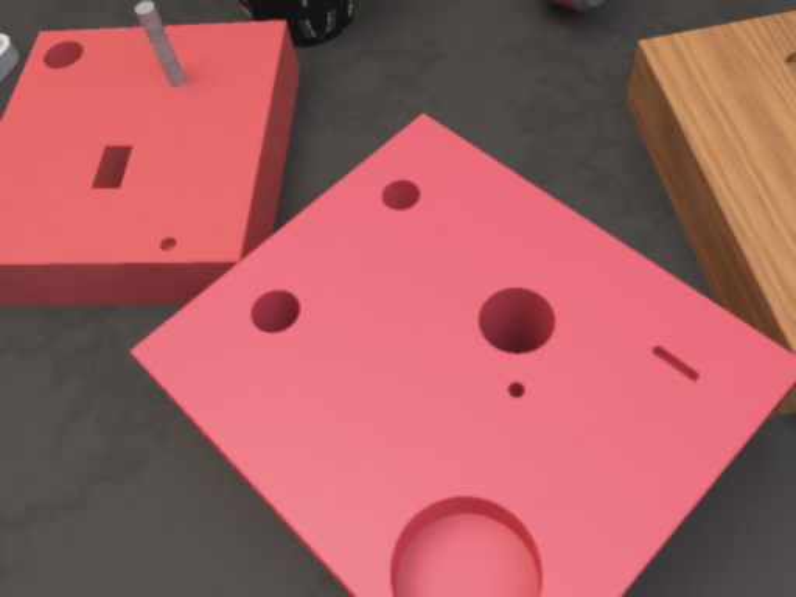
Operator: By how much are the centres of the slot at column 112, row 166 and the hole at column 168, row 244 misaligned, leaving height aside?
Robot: about 58 mm
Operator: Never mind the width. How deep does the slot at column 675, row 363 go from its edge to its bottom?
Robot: about 7 mm
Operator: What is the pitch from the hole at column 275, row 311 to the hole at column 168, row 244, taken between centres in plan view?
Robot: about 77 mm
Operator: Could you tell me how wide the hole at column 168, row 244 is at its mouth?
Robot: about 7 mm
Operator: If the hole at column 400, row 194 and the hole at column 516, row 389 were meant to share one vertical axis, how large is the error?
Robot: about 93 mm
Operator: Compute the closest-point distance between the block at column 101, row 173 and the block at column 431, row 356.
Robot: about 19 mm
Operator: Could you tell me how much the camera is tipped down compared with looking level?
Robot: about 58 deg
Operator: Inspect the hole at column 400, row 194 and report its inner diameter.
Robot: about 15 mm
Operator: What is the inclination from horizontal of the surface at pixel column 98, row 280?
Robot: about 90 deg
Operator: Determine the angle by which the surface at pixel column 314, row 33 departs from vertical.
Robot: about 13 deg
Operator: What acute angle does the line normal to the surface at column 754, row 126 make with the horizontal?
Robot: about 90 deg
